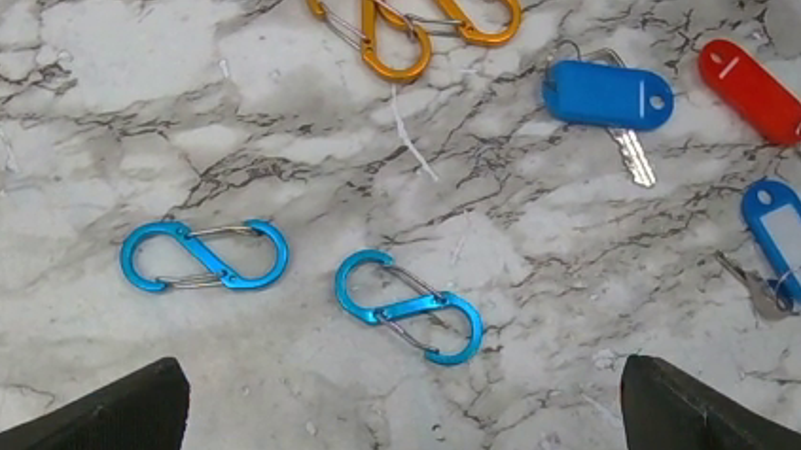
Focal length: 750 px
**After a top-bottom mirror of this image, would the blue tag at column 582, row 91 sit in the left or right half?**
right

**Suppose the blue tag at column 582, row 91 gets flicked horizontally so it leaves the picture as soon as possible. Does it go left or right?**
right

